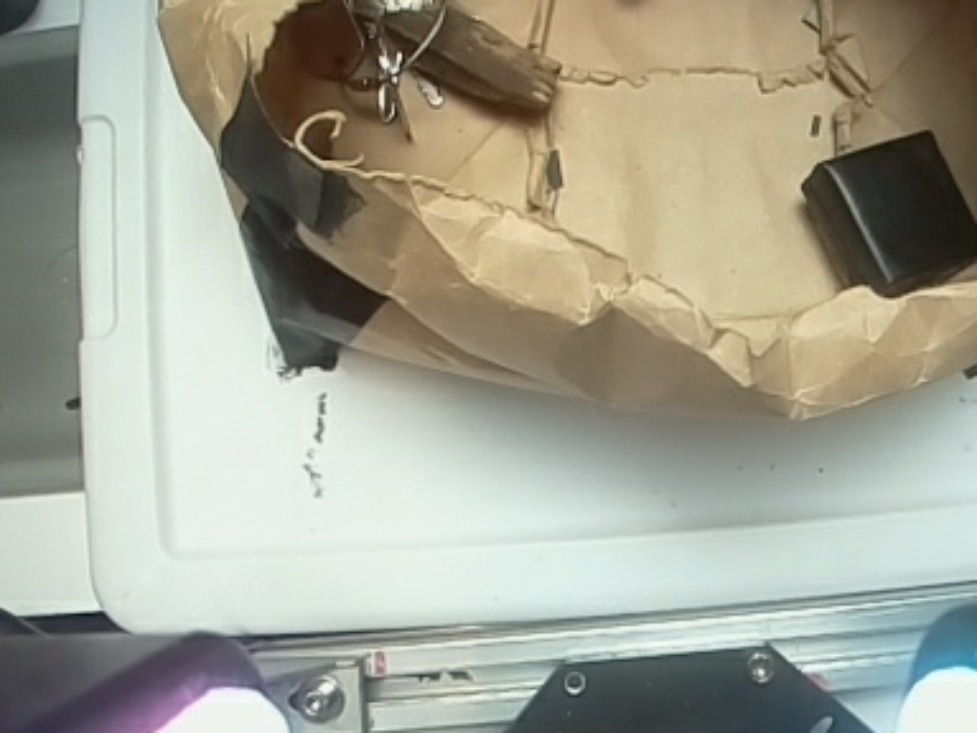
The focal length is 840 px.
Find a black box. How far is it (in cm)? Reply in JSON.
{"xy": [896, 209], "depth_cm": 26.9}
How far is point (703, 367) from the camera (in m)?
0.185
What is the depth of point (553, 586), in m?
0.293
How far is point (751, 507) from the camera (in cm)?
29.3
